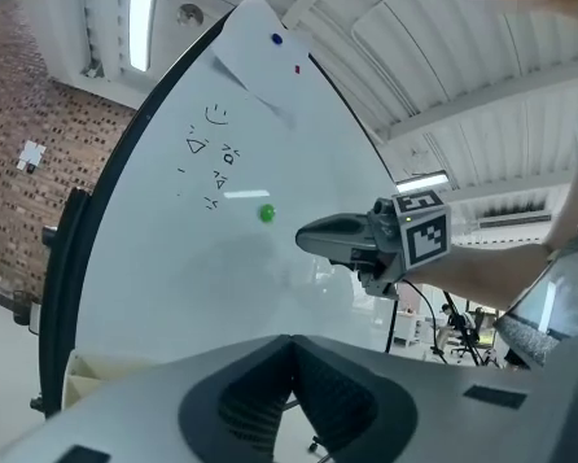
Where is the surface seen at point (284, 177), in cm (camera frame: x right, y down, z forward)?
(-0.9, -10.5, 36.6)

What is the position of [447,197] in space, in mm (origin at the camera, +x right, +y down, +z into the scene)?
(2615, -566, 2660)

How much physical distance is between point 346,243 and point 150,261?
0.24 metres

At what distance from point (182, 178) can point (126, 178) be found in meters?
0.07

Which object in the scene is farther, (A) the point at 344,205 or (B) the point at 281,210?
(A) the point at 344,205

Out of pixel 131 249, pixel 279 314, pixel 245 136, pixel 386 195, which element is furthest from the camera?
pixel 386 195

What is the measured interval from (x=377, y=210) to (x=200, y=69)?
0.35m

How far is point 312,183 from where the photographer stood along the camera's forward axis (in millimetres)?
430

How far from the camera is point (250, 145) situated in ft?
1.02

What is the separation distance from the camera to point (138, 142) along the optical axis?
19.0cm

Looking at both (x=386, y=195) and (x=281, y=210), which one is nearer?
(x=281, y=210)

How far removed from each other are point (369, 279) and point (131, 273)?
30.8 centimetres

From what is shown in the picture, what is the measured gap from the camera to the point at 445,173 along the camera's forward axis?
179.3 cm

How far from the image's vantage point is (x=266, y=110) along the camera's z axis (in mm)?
333

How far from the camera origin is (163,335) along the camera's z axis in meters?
0.21

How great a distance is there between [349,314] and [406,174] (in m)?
2.90

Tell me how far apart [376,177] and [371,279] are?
614 millimetres

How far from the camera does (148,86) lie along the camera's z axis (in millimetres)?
1591

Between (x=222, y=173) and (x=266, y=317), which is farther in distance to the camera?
(x=266, y=317)

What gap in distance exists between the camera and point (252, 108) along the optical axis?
1.021 feet

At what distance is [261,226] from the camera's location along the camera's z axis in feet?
1.06

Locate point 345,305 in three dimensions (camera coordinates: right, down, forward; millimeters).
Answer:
(163, 215, 532)

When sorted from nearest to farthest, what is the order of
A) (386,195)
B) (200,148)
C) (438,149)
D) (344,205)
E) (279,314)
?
(200,148) → (279,314) → (344,205) → (386,195) → (438,149)
